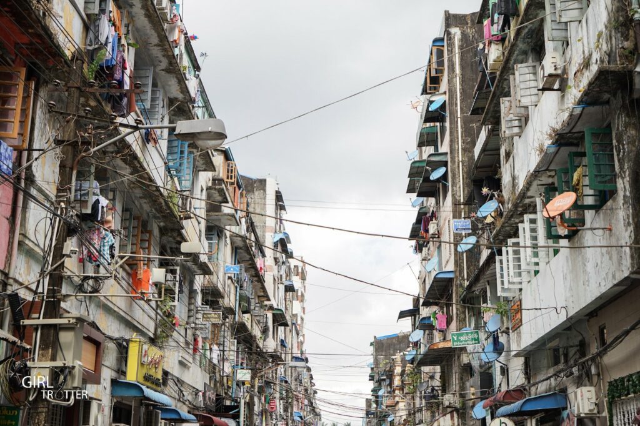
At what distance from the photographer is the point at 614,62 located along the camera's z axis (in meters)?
11.8

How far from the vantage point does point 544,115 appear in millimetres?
16719

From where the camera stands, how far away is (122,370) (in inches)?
731

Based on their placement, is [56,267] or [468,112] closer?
[56,267]

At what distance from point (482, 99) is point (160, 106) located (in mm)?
10954

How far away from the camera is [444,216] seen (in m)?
34.6

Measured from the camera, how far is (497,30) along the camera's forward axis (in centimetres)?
2033

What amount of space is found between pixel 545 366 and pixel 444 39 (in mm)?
20044

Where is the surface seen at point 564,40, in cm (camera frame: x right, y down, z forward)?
(517, -364, 1543)

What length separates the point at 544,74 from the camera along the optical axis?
15.0 metres

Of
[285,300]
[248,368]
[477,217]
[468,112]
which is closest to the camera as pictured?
[477,217]

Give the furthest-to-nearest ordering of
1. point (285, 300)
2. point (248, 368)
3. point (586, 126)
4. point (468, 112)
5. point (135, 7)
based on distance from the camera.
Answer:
point (285, 300)
point (248, 368)
point (468, 112)
point (135, 7)
point (586, 126)

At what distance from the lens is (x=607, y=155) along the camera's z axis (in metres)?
13.0

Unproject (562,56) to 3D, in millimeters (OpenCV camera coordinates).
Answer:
(5089, -3290, 15320)

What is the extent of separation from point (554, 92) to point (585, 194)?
111 inches

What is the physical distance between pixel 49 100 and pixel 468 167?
23.5 meters

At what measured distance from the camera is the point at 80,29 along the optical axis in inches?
567

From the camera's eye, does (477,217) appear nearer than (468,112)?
Yes

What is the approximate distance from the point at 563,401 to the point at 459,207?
16.3 metres

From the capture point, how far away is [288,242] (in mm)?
70938

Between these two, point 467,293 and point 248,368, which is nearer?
point 467,293

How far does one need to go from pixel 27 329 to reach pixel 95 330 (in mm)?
1829

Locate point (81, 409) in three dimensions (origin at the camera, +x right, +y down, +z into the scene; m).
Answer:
(-5.06, 4.17, 15.48)
